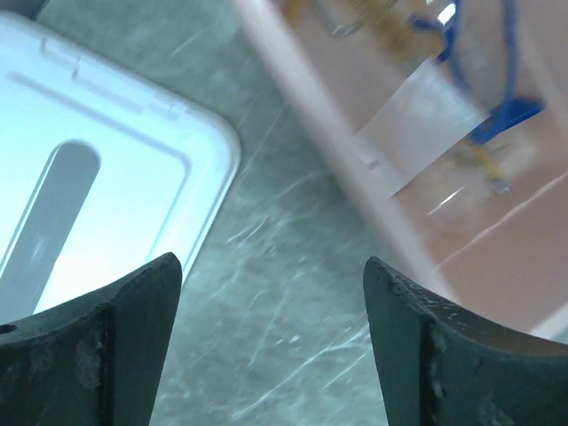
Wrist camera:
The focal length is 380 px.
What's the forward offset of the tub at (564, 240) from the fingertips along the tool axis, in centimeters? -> 6.7 centimeters
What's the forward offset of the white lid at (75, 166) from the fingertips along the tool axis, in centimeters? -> 12.6 centimeters
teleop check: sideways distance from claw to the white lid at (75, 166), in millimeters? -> left: 154 millimeters
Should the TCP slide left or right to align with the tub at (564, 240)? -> right
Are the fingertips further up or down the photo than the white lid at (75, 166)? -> down
